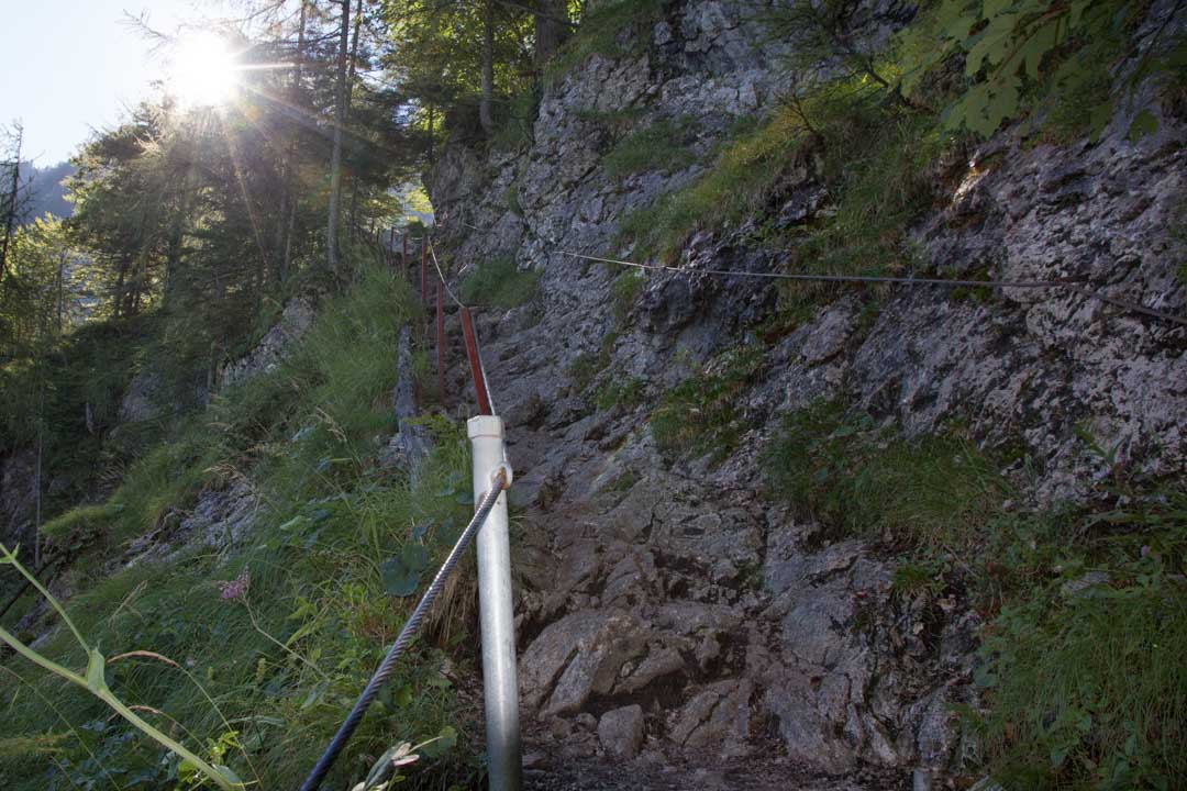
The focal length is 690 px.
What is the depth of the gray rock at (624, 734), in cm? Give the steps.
Endpoints: (625, 705), (625, 758)
True size ≈ 21.4 cm
Size in pixels = 758 - 705 = 53 px
Depth = focal length × true size / size in pixels = 690 × 21.4 / 53 = 278.6 cm
